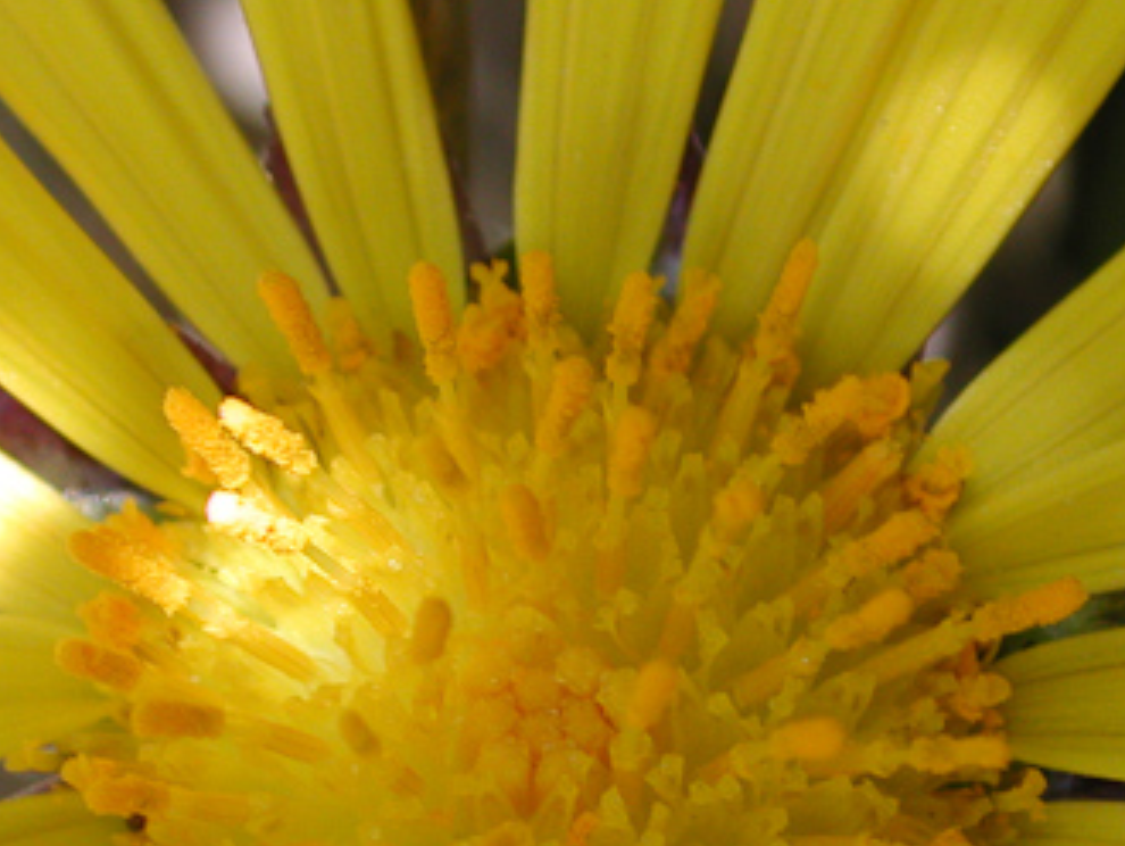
In camera coordinates, the flower disc floret at (547, 728) has a depth of 5 centimeters.
